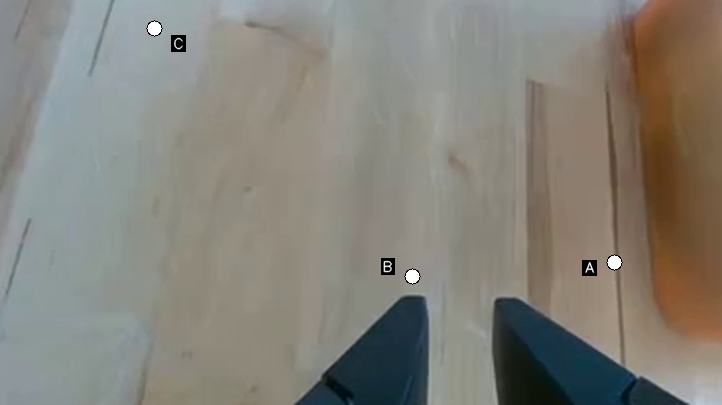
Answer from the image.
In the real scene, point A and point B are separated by 3.7 inches, point to point.
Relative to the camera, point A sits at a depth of 10.3 inches.
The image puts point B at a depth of 9.1 inches.
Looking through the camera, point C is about 9.1 inches away.
